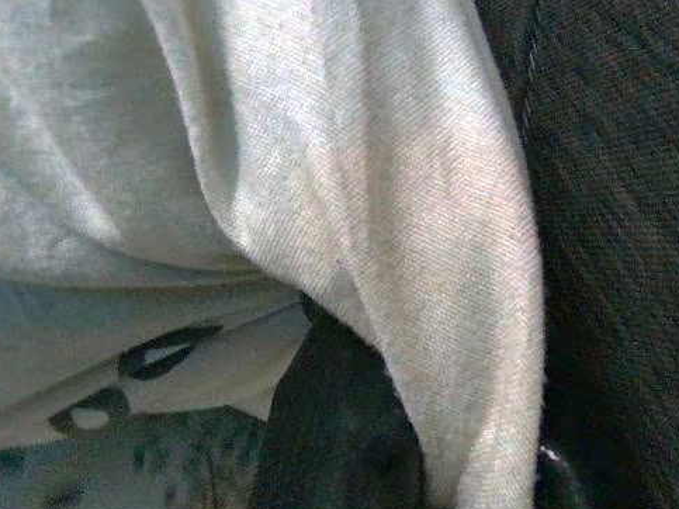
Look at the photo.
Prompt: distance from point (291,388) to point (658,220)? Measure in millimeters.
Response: 46

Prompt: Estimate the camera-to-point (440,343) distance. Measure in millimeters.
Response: 60

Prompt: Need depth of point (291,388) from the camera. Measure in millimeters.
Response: 65

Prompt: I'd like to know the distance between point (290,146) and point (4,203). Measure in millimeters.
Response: 36

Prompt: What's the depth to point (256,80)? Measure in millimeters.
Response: 62

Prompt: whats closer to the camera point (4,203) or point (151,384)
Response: point (4,203)

